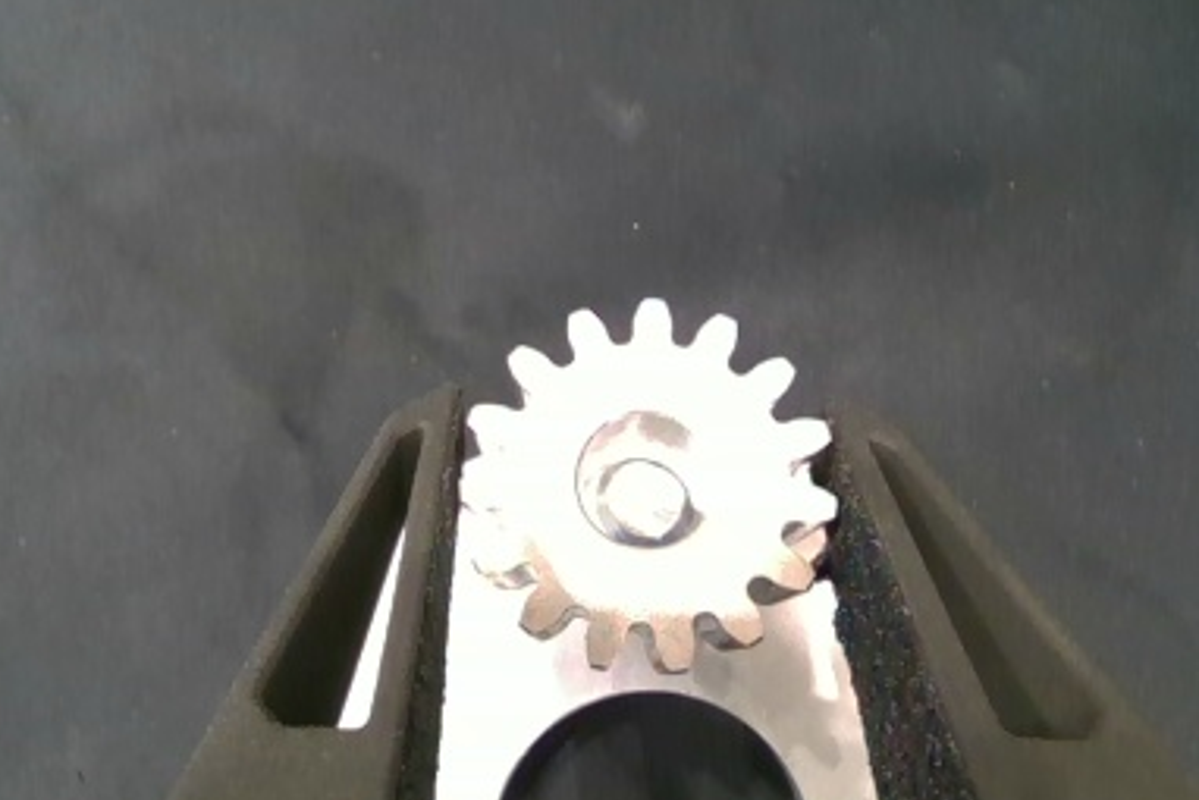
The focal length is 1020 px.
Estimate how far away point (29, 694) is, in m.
0.170
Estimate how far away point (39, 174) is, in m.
0.183
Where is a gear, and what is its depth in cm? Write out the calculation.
Pixel: (638, 487)
Edge pixels: (648, 302), (648, 647)
Apparent size = 647 − 302 = 345 px
Real size ≈ 3.8 cm
Distance from the camera = focal length × real size / apparent size = 1020 × 3.8 / 345 = 11.2 cm
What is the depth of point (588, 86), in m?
0.184
